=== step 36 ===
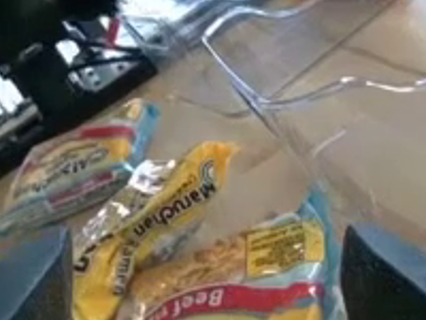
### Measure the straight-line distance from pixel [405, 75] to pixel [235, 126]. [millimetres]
117 mm

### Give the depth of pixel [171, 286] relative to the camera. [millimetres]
346 mm

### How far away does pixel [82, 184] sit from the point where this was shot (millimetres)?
501 mm

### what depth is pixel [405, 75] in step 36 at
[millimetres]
434 mm

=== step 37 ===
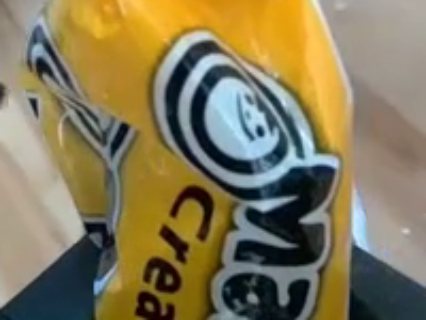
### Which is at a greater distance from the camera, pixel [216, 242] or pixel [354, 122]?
pixel [354, 122]

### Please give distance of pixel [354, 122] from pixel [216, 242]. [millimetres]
142 mm

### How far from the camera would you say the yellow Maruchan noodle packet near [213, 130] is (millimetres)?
64 mm

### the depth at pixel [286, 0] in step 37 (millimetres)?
67 mm

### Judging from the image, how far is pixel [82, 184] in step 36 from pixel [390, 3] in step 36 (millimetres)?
264 mm

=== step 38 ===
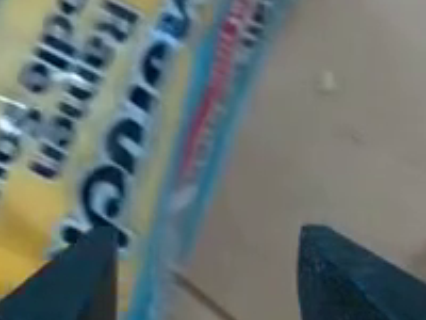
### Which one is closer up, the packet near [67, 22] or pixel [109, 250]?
pixel [109, 250]

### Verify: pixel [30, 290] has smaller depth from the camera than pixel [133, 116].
yes

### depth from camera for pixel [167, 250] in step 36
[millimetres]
398 mm

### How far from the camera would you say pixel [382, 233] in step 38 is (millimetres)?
153 mm

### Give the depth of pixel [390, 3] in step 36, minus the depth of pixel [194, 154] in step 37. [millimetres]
458 mm

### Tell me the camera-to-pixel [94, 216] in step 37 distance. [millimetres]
79 mm

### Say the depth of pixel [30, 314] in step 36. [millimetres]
76 mm

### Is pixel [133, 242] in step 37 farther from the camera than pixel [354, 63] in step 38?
no

